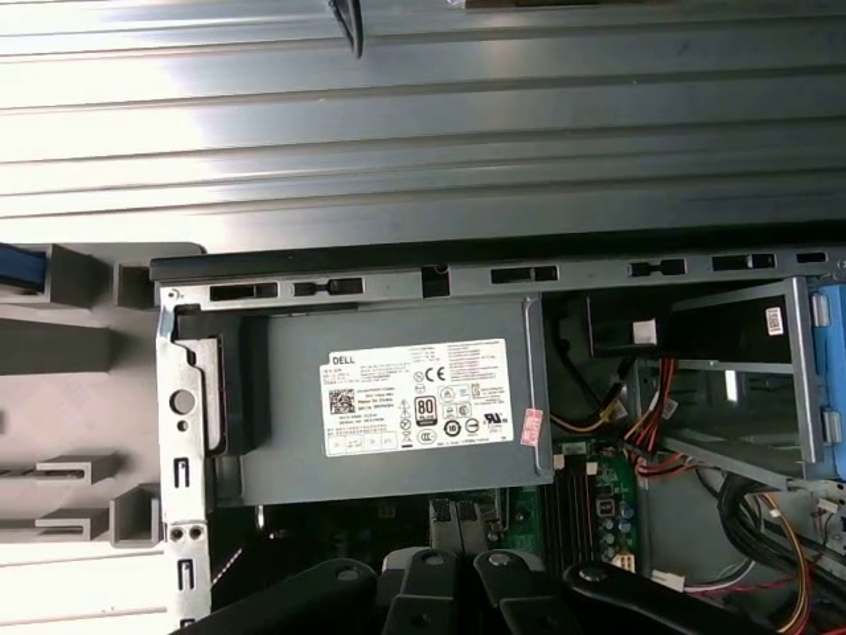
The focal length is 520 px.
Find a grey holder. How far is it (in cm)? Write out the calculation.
Pixel: (79, 331)
Endpoints: (56, 324), (56, 372)
Apparent size = 372 - 324 = 48 px
Real size ~ 2.8 cm
Distance from the camera = focal length * real size / apparent size = 520 * 2.8 / 48 = 30.3 cm
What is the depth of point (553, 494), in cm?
34.8
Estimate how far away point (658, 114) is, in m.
0.387
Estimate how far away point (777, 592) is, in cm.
36.2
